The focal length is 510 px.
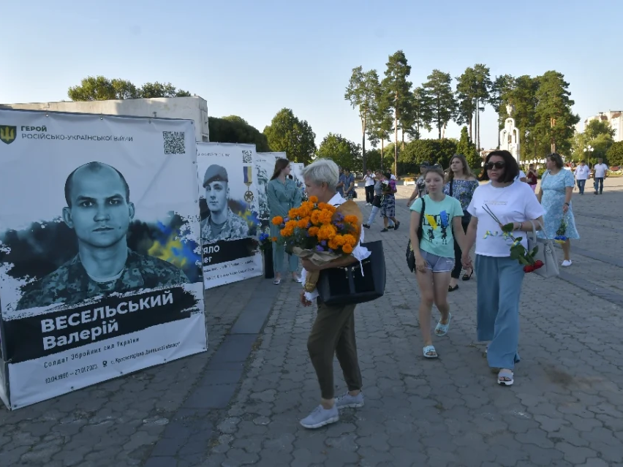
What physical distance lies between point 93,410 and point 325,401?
1.79m

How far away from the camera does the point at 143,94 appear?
5502 cm

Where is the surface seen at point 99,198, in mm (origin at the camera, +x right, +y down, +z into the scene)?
(-1783, -296, 4289)

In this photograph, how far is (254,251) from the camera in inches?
351

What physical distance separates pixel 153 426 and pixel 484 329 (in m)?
2.84

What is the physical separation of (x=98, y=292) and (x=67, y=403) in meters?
0.89

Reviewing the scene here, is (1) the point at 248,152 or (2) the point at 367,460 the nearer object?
(2) the point at 367,460

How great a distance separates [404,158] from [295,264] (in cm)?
6274

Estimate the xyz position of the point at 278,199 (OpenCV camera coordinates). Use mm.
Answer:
(-496, -513, 7734)

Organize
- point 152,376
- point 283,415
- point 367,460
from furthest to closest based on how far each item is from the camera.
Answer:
point 152,376, point 283,415, point 367,460

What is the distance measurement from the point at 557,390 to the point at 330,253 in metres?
2.21

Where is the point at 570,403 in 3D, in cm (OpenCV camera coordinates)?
(188, 124, 366)

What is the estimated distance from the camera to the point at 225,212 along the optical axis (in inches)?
328

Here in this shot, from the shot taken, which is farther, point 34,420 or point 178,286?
point 178,286

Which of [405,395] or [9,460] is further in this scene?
[405,395]

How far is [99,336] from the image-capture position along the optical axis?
4.29 m

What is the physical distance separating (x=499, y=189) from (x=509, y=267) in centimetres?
65

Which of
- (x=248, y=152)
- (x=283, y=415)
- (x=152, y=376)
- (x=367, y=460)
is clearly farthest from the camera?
(x=248, y=152)

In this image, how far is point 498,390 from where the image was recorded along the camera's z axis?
393 cm

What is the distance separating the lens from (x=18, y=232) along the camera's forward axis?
380cm

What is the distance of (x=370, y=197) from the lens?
2425 centimetres

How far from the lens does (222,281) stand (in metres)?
8.27

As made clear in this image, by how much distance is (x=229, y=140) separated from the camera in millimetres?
39932
